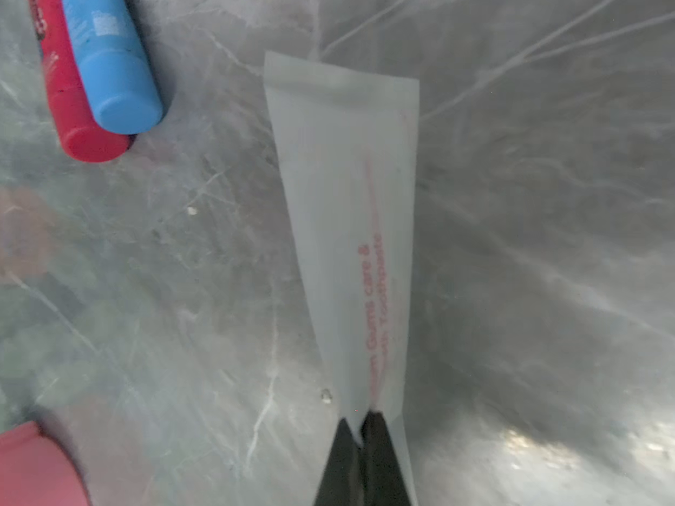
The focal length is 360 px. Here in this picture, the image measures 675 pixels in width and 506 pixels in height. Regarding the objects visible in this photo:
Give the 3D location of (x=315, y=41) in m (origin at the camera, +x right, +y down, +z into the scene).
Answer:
(-0.008, -0.078, 0.138)

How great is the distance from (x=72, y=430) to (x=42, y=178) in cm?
15.8

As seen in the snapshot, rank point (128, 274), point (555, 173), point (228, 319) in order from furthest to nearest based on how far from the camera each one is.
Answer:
point (128, 274), point (228, 319), point (555, 173)

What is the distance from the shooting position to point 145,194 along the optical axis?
20.2 centimetres

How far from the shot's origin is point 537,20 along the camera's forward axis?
98 millimetres

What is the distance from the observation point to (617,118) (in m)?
0.091

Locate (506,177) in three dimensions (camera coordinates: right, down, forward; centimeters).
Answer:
(5.3, -2.2, 10.8)

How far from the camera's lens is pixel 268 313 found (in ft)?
0.542

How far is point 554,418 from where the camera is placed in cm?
10.9

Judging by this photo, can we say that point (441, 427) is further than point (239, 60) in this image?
No

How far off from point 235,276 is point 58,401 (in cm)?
19.2

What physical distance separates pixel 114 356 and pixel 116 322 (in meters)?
0.020

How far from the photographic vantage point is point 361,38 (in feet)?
0.421

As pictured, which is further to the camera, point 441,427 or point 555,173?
point 441,427

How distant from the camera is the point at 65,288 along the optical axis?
0.255 meters

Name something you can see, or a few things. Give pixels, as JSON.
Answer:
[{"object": "white toothpaste tube", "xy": [349, 216]}]

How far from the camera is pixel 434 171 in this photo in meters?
0.120

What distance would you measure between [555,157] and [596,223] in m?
0.021
